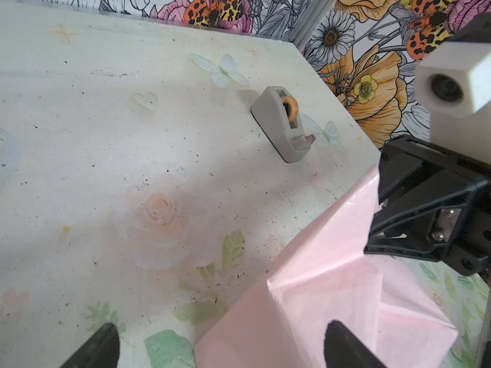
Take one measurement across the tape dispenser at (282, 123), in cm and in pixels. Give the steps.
Physical span ≈ 6.2 cm
Edge pixels: (266, 135), (299, 113)
Apparent span = √((299 − 266)² + (135 − 113)²) = 40 px
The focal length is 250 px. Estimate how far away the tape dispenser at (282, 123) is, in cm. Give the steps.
Distance from the camera = focal length × physical span / apparent span = 250 × 6.2 / 40 = 38.8 cm
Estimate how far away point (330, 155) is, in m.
0.499
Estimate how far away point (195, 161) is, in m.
0.333
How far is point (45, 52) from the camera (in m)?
0.315
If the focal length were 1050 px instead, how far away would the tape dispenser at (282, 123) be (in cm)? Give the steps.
Distance from the camera = focal length × physical span / apparent span = 1050 × 6.2 / 40 = 162.8 cm
